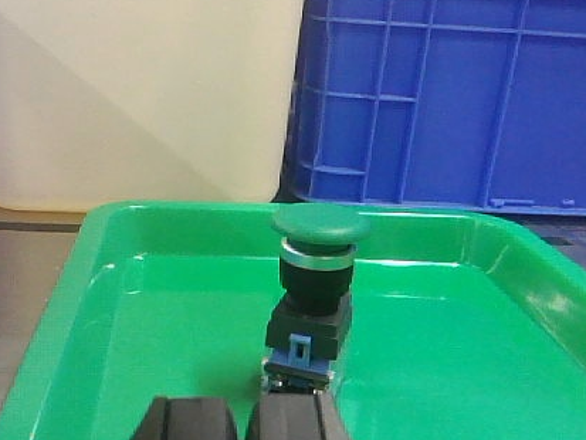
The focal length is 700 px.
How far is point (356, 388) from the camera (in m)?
0.297
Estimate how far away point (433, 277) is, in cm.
41.3
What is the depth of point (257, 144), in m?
0.481
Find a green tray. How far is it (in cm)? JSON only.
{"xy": [527, 416], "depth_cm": 28.3}
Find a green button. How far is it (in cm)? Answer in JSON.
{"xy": [318, 224], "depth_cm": 25.4}
